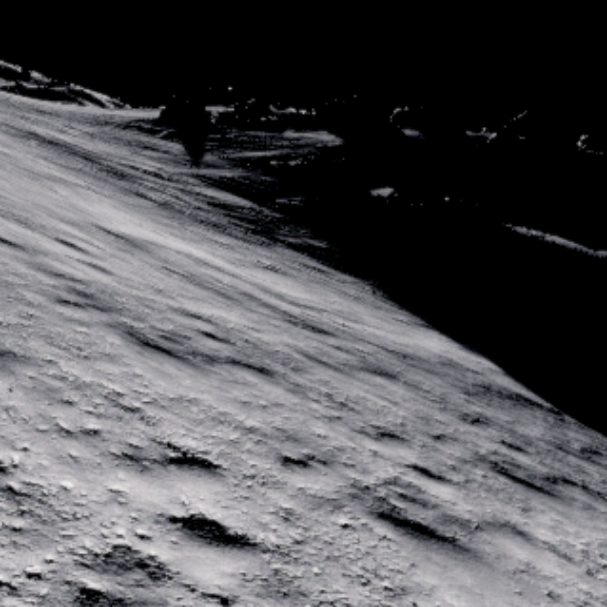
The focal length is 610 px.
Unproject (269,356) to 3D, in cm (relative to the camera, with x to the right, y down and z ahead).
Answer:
(-58, 95, 1014)

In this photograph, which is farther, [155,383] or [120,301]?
[120,301]

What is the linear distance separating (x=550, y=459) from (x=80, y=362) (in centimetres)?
895

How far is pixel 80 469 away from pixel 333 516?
7.45ft

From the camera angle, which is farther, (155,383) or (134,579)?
(155,383)

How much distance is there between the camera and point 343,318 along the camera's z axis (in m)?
17.0

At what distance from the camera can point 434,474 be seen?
7703 millimetres

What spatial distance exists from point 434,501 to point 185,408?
3.02 m

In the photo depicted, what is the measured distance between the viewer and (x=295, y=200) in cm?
3136

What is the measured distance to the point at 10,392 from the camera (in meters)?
5.00

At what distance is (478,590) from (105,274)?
8283mm

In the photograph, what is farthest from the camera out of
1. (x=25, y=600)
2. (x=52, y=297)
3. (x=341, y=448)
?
(x=52, y=297)

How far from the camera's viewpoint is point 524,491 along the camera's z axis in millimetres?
8679

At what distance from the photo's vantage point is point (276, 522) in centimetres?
472

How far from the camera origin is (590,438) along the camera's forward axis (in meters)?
14.3

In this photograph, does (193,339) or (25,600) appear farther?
(193,339)

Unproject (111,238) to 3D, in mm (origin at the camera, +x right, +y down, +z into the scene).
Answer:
(-4515, -1394, 14630)

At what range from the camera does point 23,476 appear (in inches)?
152

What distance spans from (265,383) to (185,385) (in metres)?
1.71

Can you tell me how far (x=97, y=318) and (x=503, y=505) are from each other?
590 cm

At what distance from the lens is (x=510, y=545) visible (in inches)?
251

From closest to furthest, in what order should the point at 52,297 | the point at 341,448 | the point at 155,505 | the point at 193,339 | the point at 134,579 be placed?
the point at 134,579 < the point at 155,505 < the point at 341,448 < the point at 52,297 < the point at 193,339

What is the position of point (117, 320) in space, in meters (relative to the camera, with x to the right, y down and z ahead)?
(-2.60, 0.29, 8.48)
